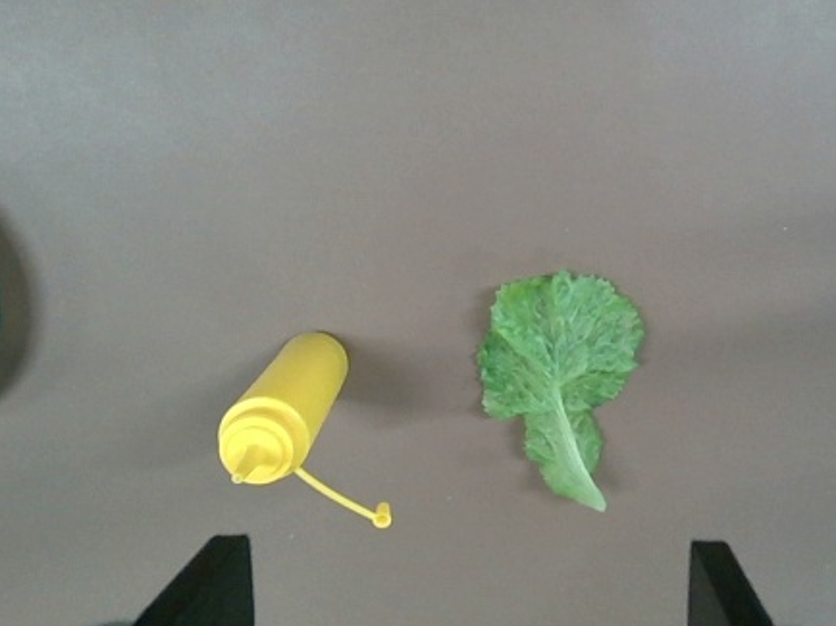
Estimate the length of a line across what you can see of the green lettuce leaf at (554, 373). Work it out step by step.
Actual size ≈ 14.0 cm
Edges: (534, 464), (576, 276)
Size in pixels = √((576 − 534)² + (464 − 276)²) = 193 px
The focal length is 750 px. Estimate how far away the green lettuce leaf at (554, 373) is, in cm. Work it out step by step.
Depth = focal length × actual size / size in pixels = 750 × 14.0 / 193 = 54.4 cm
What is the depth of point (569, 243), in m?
0.52
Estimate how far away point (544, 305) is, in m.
0.52
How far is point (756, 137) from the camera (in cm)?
51.5
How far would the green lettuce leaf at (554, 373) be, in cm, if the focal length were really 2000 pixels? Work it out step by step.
Depth = focal length × actual size / size in pixels = 2000 × 14.0 / 193 = 145.1 cm
